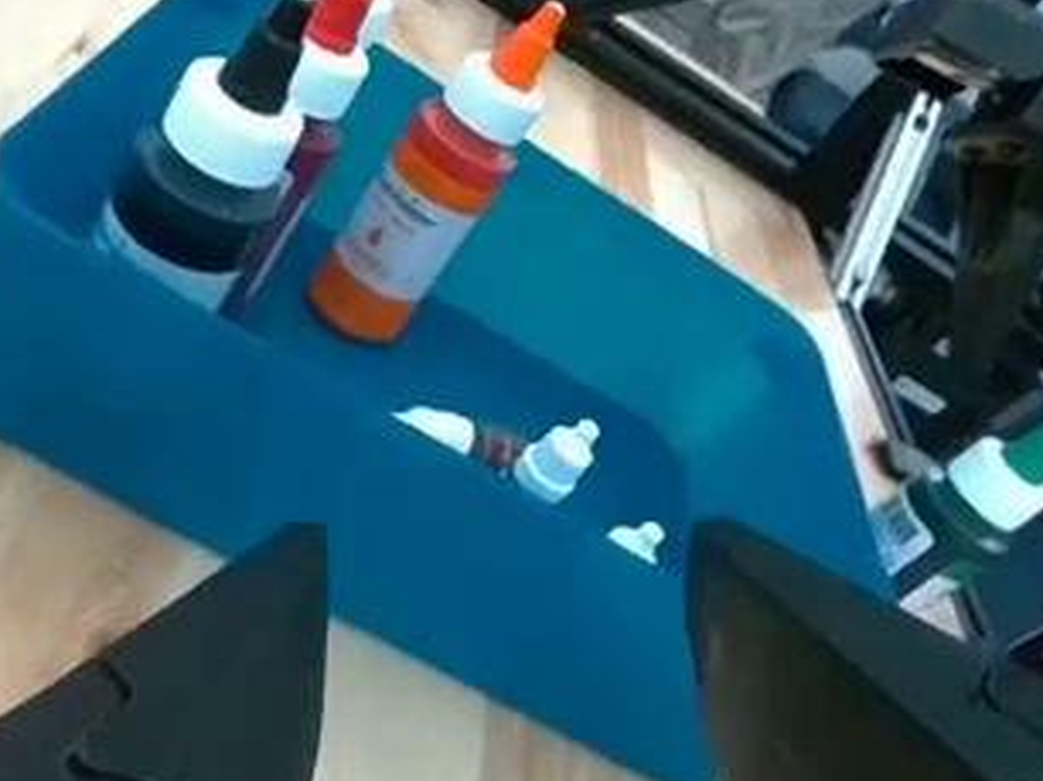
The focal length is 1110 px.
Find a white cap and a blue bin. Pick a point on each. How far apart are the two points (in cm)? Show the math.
White cap: at (230, 138), depth ~ 23.0 cm
Blue bin: at (216, 417), depth ~ 24.5 cm
Difference across the image ~ 5.9 cm
Depth difference = 24.5 - 23.0 = 1.5 cm
Distance = sqrt(difference across the image**2 + depth difference**2) = sqrt(5.9**2 + 1.5**2) = 6.1 cm
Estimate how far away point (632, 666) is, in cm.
27.3
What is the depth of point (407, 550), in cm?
26.1
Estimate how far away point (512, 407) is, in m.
0.399
